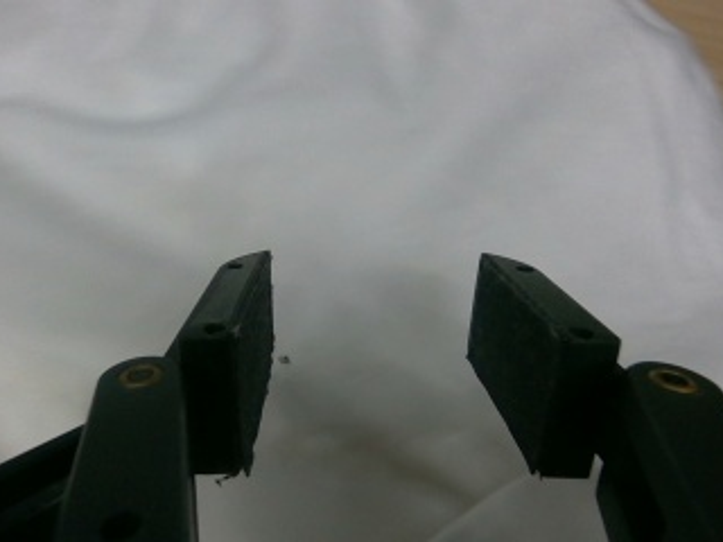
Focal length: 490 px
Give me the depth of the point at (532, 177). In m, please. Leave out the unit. 0.201
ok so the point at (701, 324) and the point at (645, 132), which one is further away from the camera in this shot point at (645, 132)
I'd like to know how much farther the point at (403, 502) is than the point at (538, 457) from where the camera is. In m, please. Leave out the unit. 0.063
